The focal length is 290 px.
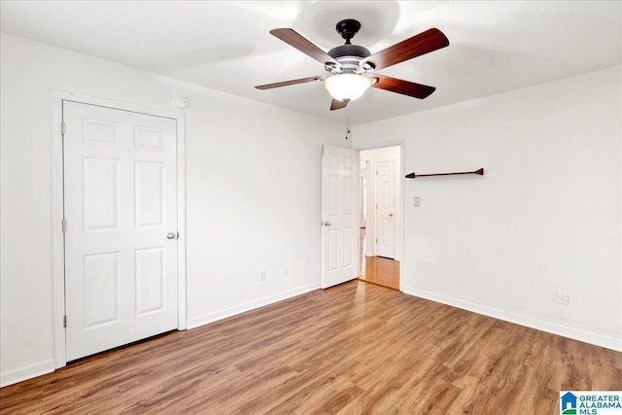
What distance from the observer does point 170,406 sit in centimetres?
182

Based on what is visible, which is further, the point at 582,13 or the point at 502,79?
the point at 502,79

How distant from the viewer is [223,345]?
101 inches

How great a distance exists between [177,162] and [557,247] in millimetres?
3778

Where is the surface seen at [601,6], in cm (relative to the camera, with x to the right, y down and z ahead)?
(169, -117, 167)

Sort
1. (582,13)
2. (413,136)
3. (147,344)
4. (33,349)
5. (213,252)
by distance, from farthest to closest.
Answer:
(413,136) → (213,252) → (147,344) → (33,349) → (582,13)

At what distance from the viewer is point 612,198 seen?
8.20 feet

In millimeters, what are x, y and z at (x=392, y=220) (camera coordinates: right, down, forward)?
(1697, 264, 5996)

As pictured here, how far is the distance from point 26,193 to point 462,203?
13.4ft

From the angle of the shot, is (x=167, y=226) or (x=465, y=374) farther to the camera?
(x=167, y=226)

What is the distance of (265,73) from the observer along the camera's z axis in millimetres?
2588

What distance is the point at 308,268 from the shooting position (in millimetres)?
4000

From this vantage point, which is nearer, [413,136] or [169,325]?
[169,325]

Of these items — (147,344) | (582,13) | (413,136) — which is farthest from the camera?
(413,136)

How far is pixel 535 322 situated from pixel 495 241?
86 centimetres

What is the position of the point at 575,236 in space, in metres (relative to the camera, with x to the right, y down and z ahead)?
(2.47, 0.27, 2.68)

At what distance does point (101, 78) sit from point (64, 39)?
1.10ft

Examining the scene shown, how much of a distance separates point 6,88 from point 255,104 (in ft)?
6.67

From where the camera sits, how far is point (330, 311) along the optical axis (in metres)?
3.30

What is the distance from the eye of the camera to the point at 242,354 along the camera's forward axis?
7.95ft

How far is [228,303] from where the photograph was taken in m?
3.19

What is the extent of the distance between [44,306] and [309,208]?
2.81 m

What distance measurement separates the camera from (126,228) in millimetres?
2529
